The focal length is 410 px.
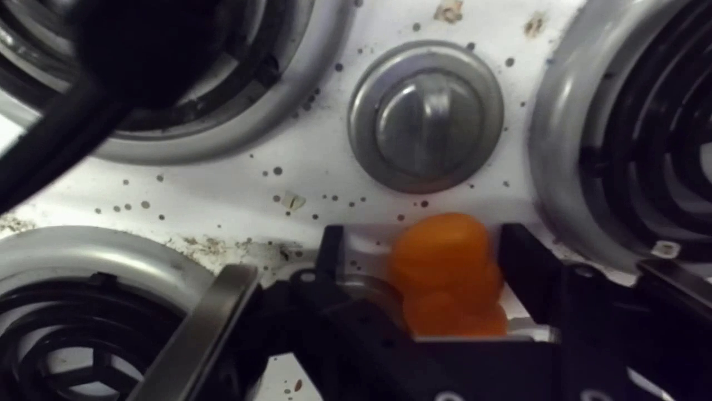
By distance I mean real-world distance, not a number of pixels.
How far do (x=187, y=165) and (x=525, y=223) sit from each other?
13.1 cm

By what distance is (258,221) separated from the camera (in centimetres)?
15.9

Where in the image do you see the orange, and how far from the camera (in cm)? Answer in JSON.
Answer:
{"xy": [445, 268], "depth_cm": 15.2}

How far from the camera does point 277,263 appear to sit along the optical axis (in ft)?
0.552

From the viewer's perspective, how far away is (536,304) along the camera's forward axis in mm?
140

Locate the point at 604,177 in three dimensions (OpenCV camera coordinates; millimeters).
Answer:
(84, -8, 137)

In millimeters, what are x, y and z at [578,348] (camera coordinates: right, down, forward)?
(45, 29, 82)

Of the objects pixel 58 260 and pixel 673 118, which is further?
pixel 58 260

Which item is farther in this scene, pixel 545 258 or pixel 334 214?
pixel 334 214

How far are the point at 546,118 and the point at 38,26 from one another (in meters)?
0.159

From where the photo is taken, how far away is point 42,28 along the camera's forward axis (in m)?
0.119

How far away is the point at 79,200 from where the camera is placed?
6.04 inches

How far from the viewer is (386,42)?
133mm

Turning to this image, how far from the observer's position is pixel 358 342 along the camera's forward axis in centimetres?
8.6

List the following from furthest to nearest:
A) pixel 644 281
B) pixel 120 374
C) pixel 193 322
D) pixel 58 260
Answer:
1. pixel 120 374
2. pixel 58 260
3. pixel 644 281
4. pixel 193 322

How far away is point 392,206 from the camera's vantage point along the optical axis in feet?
0.519

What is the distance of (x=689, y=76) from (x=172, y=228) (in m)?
0.182

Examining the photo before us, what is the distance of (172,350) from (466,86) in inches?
4.45
